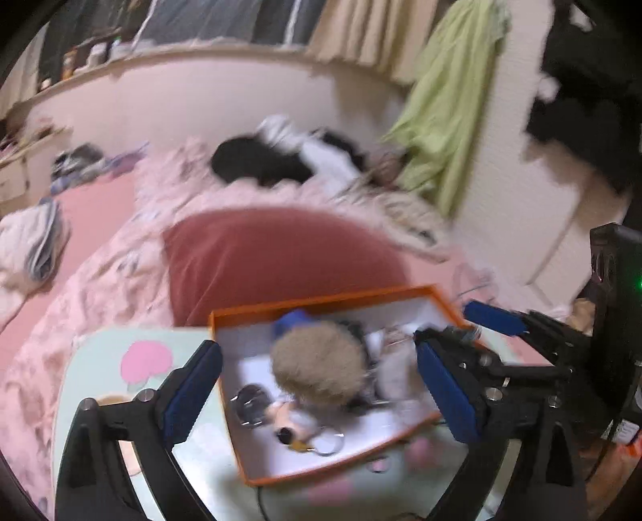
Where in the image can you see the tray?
(321, 297)

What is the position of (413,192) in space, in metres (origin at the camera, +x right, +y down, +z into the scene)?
(0.376, -0.325, 0.920)

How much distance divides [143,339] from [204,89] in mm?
1125

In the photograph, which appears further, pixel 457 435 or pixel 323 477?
pixel 323 477

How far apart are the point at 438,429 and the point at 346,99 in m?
1.302

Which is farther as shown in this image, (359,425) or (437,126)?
(437,126)

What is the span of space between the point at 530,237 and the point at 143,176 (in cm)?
141.1

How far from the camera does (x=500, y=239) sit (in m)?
0.710

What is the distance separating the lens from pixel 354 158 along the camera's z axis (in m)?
0.994

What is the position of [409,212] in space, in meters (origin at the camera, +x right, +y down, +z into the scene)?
(0.316, -0.213, 0.826)

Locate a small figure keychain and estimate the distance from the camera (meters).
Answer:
[289,421], 0.159 meters

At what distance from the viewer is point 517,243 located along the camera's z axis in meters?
0.642

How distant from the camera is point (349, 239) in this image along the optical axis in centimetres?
31.5

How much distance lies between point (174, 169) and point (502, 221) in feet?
3.946

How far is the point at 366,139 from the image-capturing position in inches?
46.41

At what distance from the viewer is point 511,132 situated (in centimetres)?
57.1

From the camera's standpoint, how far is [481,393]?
6.1 centimetres

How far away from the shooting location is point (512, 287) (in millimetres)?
671

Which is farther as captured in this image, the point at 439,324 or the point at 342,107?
the point at 342,107
